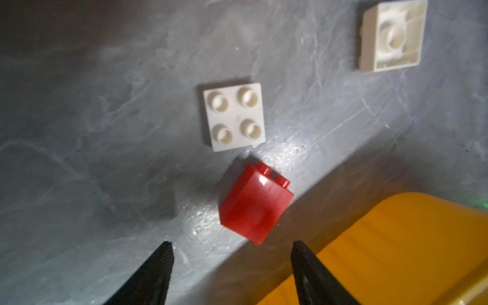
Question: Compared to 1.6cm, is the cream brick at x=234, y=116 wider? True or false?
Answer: true

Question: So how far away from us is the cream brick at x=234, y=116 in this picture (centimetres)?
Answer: 9.5cm

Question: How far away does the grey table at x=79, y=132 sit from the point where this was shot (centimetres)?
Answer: 9.1cm

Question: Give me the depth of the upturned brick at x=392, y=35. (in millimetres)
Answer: 99mm

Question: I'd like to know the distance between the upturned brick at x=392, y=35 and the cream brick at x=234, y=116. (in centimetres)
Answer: 10.3cm

